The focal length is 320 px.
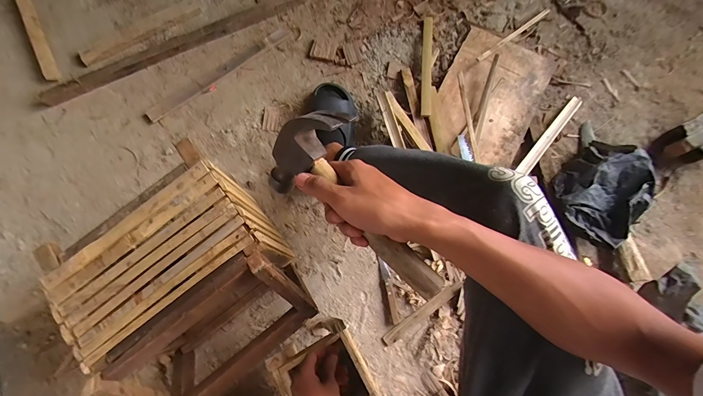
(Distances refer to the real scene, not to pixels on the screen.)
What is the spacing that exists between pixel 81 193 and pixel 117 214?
298 millimetres

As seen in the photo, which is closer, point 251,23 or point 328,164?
point 328,164

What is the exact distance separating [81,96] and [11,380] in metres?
0.618

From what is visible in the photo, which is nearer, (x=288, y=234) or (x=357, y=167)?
(x=357, y=167)

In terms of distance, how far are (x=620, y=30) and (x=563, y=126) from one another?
0.386m

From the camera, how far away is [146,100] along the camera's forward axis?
770 mm

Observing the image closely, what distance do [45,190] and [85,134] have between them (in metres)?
0.150

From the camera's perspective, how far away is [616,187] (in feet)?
2.218

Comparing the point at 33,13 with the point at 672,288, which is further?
the point at 33,13

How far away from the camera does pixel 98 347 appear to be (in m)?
0.457

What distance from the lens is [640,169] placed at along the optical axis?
0.674 metres

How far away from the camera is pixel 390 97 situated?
0.735 m

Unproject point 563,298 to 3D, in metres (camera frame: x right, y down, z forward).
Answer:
(0.183, 0.087, 0.277)

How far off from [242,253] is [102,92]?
630 mm

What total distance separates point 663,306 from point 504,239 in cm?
51.8

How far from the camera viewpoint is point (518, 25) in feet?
2.765

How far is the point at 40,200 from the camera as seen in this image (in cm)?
70.4

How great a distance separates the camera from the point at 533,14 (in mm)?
857

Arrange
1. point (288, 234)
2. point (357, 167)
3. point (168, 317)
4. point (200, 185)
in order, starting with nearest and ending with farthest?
1. point (357, 167)
2. point (168, 317)
3. point (200, 185)
4. point (288, 234)

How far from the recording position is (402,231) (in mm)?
278

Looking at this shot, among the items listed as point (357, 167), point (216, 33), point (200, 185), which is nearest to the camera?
point (357, 167)

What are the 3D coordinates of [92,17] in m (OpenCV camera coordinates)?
(-0.679, -0.474, 0.840)

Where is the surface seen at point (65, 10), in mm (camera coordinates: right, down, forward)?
(-754, -493, 843)
